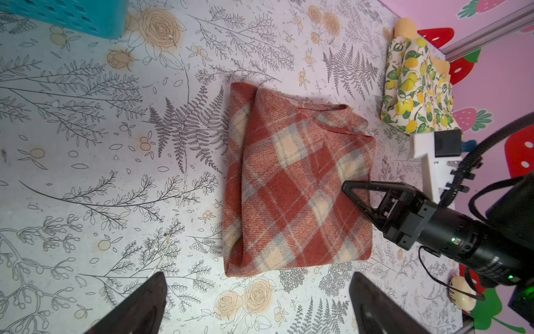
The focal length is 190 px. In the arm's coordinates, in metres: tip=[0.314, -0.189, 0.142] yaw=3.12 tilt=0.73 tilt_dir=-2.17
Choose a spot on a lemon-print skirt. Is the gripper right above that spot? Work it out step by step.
Lemon-print skirt: pixel (418, 98)
Where the gripper would land: (205, 237)
Offset right in the image ≈ 0.375 m
Offset up in the image ≈ 0.219 m
Image right, in the arm's axes = (cos(yaw), sin(yaw)) = (cos(3.12), sin(3.12)) = (-1.000, 0.022)
Image up, in the arm's axes = (-sin(yaw), cos(yaw)) = (-0.022, -1.000)
Move = offset right × image right + offset up × image up = 0.375 × (-1.000, 0.022) + 0.219 × (-0.022, -1.000) = (-0.380, -0.211) m
Target = tip + move = (0.314, -0.189) + (-0.380, -0.211) = (-0.066, -0.400) m
Distance to move = √((-0.380)² + (-0.211)²) = 0.435 m
Lined up (within 0.02 m)? 0.435 ≥ 0.02, so no
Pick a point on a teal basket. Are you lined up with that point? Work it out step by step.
Teal basket: pixel (97, 17)
Where the gripper would land: (205, 237)
Offset right in the image ≈ -0.100 m
Offset up in the image ≈ 0.174 m
Image right, in the arm's axes = (cos(yaw), sin(yaw)) = (cos(3.12), sin(3.12)) = (-1.000, 0.022)
Image up, in the arm's axes = (-sin(yaw), cos(yaw)) = (-0.022, -1.000)
Move = offset right × image right + offset up × image up = -0.100 × (-1.000, 0.022) + 0.174 × (-0.022, -1.000) = (0.096, -0.176) m
Target = tip + move = (0.314, -0.189) + (0.096, -0.176) = (0.410, -0.365) m
Distance to move = √(0.096² + (-0.176)²) = 0.200 m
Lined up (within 0.02 m)? 0.200 ≥ 0.02, so no
